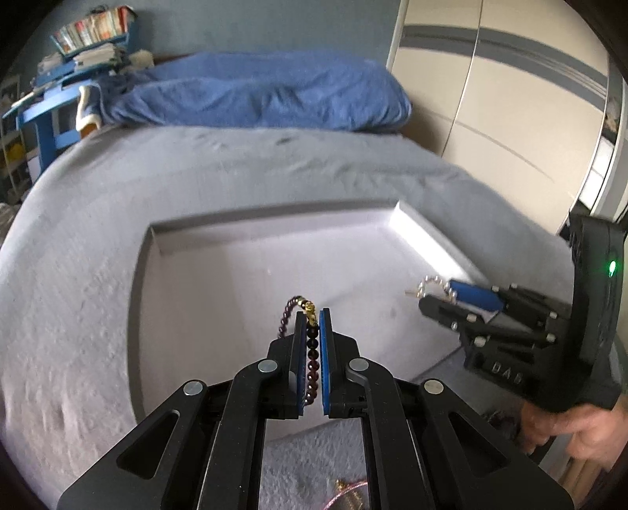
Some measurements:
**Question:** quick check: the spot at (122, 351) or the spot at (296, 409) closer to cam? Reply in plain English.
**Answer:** Pretty sure it's the spot at (296, 409).

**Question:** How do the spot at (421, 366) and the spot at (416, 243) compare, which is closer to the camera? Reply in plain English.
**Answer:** It's the spot at (421, 366).

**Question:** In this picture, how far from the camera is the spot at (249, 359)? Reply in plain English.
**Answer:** Close to 14.7 cm.

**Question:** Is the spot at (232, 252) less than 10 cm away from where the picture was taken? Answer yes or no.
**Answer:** no

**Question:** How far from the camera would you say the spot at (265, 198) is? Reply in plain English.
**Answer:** I'd say 32.1 cm.

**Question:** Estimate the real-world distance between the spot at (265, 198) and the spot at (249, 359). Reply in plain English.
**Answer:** 23.1 cm or so.

